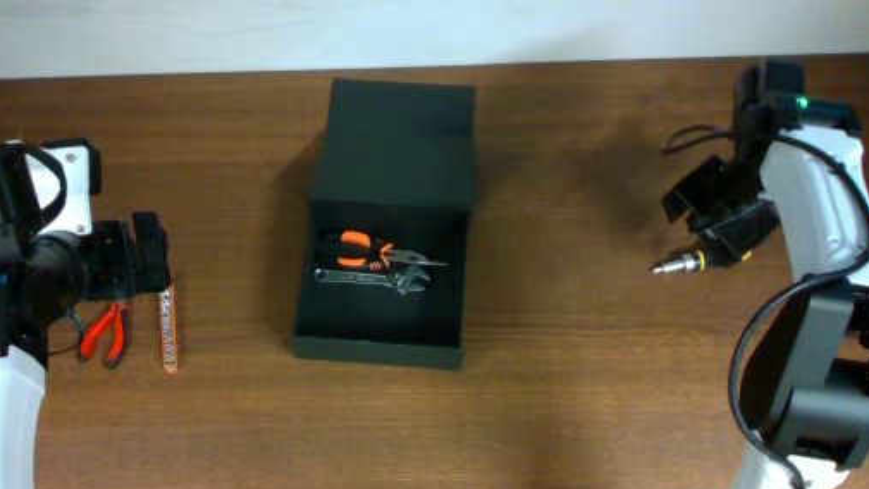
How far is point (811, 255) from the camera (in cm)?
57.4
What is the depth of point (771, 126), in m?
0.669
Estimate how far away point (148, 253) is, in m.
0.656
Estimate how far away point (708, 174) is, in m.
0.846
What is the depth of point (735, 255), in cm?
82.5
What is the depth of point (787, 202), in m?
0.636
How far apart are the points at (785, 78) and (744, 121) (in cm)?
9.0
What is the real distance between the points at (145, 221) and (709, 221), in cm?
57.1
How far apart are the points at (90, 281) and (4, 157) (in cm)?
12.5
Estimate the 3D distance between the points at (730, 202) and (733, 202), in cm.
0.3
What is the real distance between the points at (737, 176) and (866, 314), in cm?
24.5
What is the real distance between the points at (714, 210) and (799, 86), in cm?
14.0
